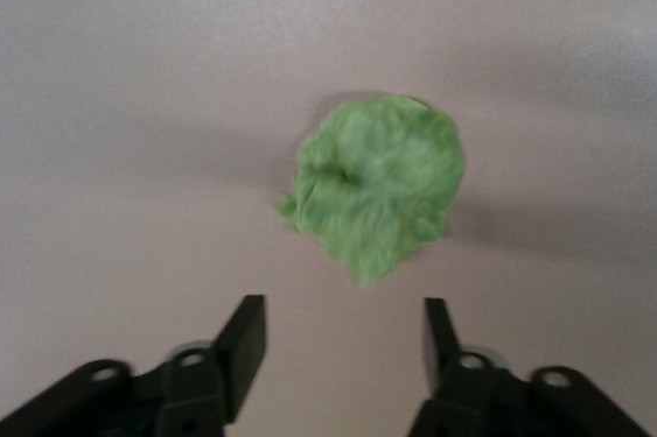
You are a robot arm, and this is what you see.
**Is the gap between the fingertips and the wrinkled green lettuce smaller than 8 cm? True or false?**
false

